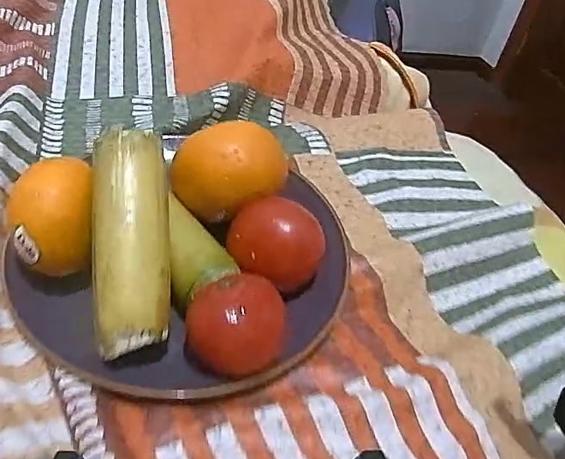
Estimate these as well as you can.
Estimate how far from the lens point x=172, y=395 is. Roughly is fine. Write numbers in words. two hundred twenty-three millimetres
Estimate how far from the lens point x=77, y=366 is. Roughly is fine. Write numbers in words. two hundred twenty-three millimetres
Estimate how far from the lens point x=459, y=277 is. Roughly is fine. Write numbers in words. three hundred twenty-nine millimetres
Estimate how far from the lens point x=384, y=320 is. Roughly is fine. Write numbers in words. two hundred ninety-four millimetres
Estimate how far from the lens point x=146, y=45 is. Roughly is fine. Write numbers in words. four hundred forty-eight millimetres
